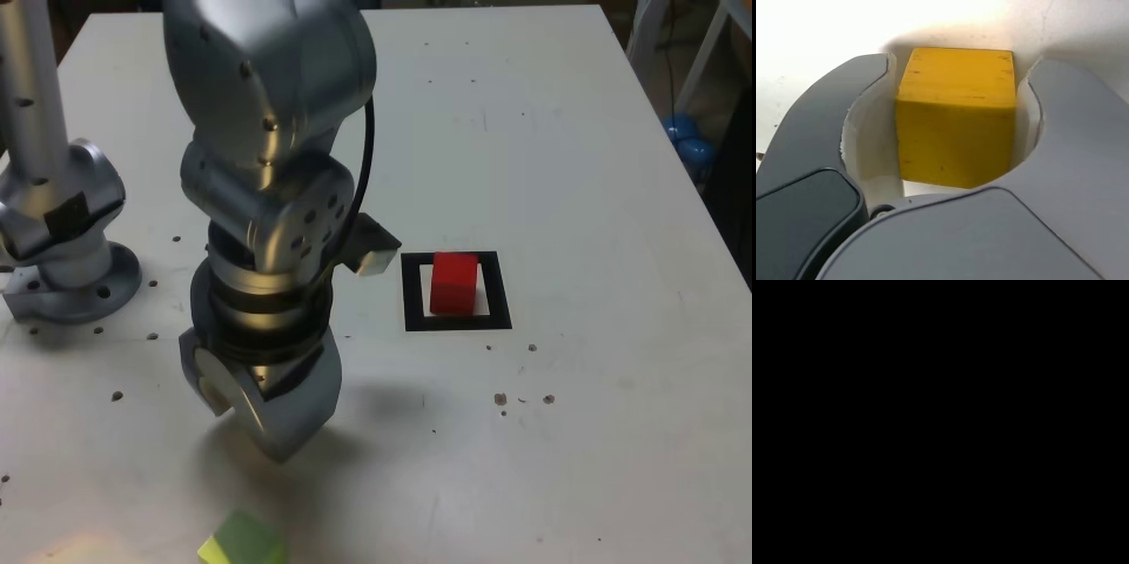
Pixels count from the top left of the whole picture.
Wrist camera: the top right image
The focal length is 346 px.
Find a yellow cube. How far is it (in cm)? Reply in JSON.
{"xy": [956, 118], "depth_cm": 11.3}
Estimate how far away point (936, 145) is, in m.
0.121
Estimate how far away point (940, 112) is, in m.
0.113
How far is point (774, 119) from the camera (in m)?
0.195
